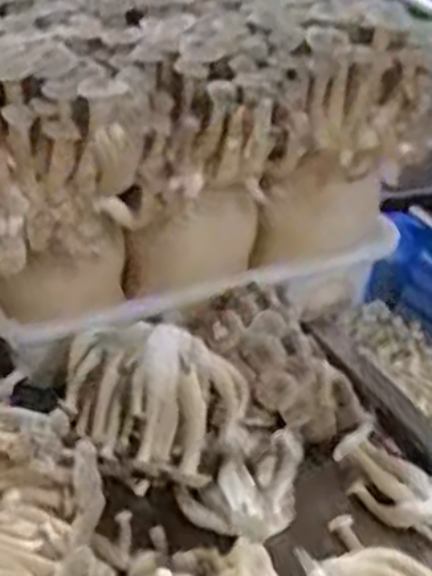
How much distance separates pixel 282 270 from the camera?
93.3 centimetres

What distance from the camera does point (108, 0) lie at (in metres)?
0.889

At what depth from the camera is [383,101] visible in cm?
86.1

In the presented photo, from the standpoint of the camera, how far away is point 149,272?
87.4 cm

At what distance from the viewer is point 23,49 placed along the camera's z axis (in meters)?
0.738

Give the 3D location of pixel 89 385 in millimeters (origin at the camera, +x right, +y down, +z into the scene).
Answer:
(-110, 85, 752)

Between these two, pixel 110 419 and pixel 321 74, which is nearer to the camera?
pixel 110 419

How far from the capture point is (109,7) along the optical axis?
87.8 cm

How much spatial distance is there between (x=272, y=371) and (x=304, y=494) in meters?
0.160

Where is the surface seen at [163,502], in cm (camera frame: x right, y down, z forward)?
(-4.6, 19.2, 77.0)

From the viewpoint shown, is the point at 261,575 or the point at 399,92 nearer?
the point at 261,575

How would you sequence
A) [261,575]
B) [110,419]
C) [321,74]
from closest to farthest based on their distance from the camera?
[261,575] → [110,419] → [321,74]

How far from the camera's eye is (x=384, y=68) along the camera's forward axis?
0.841 metres

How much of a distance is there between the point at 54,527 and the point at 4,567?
2.45 inches

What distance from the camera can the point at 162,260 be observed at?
86.6 cm

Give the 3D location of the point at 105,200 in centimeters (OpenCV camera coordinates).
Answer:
(-9.7, -7.5, 77.2)

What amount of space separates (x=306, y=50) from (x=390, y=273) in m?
0.821

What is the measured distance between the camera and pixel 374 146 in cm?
86.6

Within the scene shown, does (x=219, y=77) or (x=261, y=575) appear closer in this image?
(x=261, y=575)

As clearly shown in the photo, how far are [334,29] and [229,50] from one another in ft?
0.361

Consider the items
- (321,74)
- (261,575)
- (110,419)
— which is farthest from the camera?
(321,74)

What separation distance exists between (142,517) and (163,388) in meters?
0.128

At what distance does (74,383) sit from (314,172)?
328 mm
